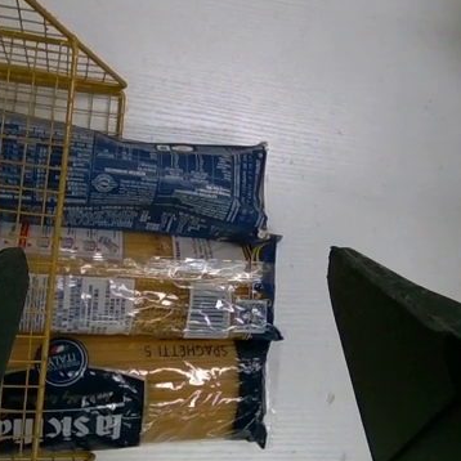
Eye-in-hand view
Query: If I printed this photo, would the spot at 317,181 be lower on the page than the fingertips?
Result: No.
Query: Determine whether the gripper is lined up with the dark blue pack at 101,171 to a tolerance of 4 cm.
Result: no
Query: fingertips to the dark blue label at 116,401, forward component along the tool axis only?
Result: Close to 1.8 cm.
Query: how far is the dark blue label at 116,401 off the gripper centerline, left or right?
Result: About 4.2 cm left, I think.
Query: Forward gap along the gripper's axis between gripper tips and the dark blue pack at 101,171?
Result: Close to 11.6 cm.
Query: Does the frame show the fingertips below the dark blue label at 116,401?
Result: No.
